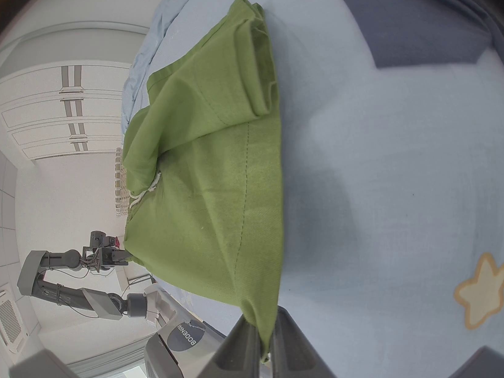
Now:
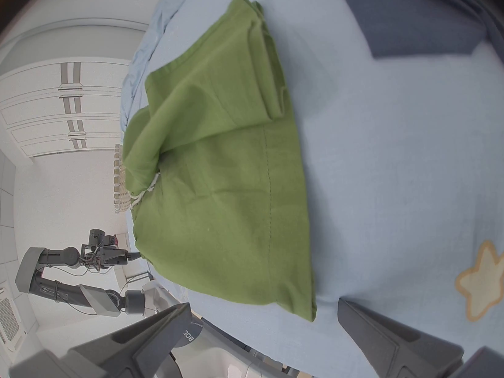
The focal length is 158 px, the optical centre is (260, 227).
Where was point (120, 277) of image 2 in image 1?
[122, 280]
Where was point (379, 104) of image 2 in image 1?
[381, 112]
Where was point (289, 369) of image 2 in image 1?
hidden
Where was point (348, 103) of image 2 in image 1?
[349, 111]
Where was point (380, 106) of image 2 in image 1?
[382, 114]
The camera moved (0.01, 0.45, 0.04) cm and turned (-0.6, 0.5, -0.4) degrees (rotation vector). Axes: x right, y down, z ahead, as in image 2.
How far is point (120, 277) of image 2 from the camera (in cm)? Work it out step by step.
Same point in image 1: (122, 280)
Lens distortion: too large to triangulate
Estimated depth: about 220.4 cm
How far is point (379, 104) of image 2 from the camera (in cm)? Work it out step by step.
Same point in image 1: (381, 112)
Lens distortion: too large to triangulate
Estimated depth: about 5.1 cm
